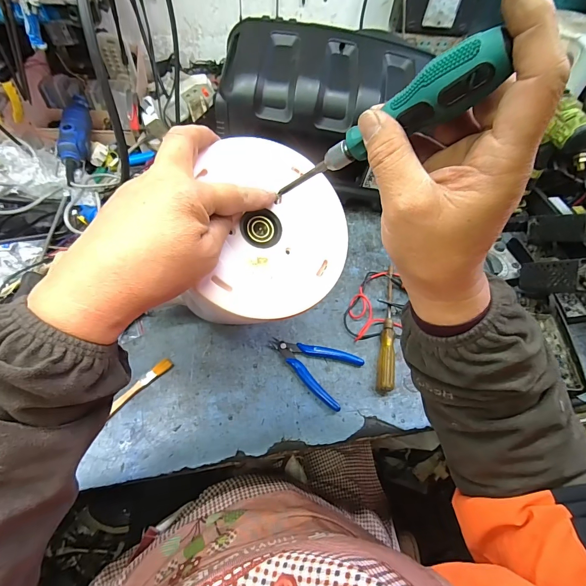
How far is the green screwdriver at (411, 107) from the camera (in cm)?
23.8
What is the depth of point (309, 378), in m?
0.46
